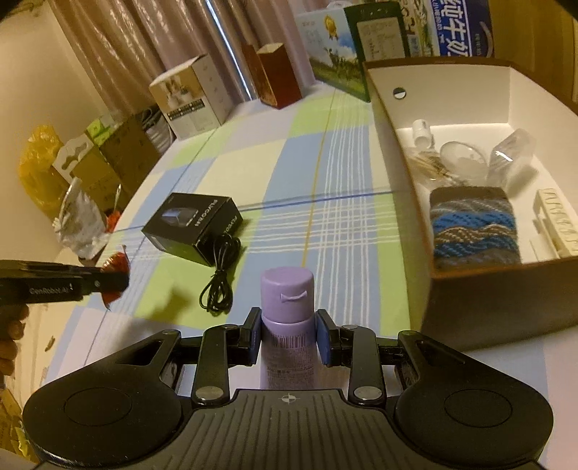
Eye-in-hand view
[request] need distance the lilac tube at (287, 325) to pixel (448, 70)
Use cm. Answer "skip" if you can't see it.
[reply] 38.9 cm
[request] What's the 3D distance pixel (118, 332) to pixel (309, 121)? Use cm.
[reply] 46.6 cm
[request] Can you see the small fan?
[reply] No
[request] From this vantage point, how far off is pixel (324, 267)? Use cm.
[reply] 26.0 cm
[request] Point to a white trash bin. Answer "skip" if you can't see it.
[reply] skip
